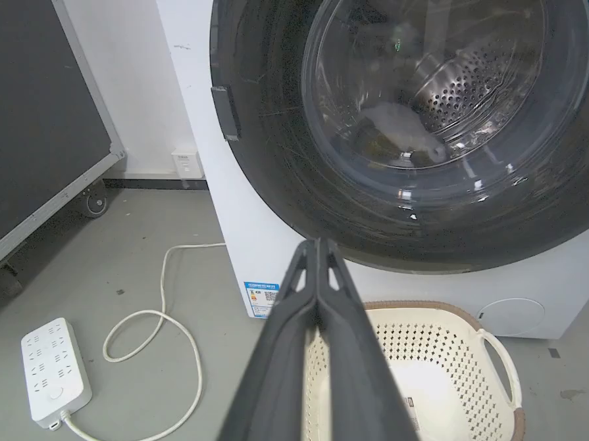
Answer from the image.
Is the white power strip less than 260mm wide from edge to edge? Return a boolean.
True
Look at the white washing machine at (451, 133). Is the white power strip closer to the camera than that, or farther?
Farther.
The white power strip: which way does the white washing machine at (451, 133) have to move to get there, right or left?
Left.
right or left: where does the cream perforated basket at (465, 415) have to go to get to the white power strip?
Left.
To be placed on the white washing machine at (451, 133), does the cream perforated basket at (465, 415) have to go down or up in the frame?
Up.
with the white power strip as reference, is the white washing machine at (451, 133) up or down in the image
Up.
